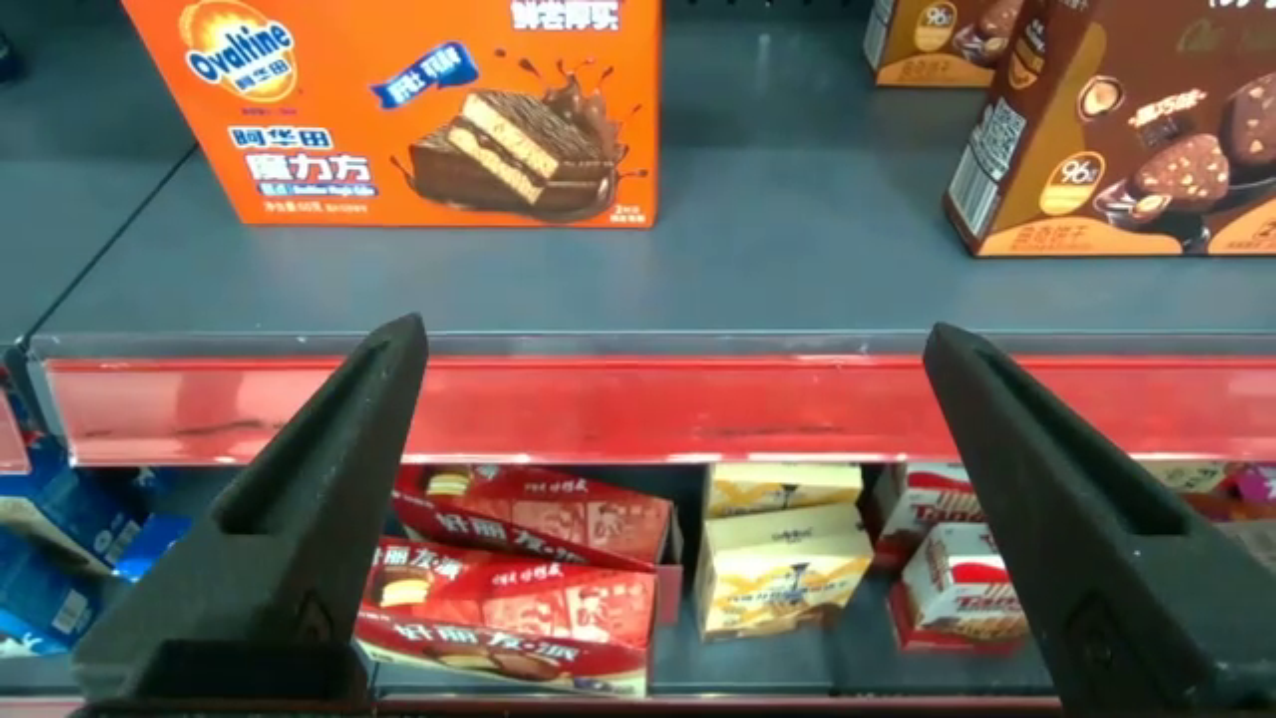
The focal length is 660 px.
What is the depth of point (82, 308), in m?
0.262
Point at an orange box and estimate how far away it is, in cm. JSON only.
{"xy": [419, 112], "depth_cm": 26.4}
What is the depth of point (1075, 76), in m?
0.211
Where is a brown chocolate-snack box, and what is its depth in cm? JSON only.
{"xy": [1119, 166], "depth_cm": 23.5}
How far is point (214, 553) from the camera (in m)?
0.072
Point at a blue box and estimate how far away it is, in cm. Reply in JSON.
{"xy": [60, 509], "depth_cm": 55.1}
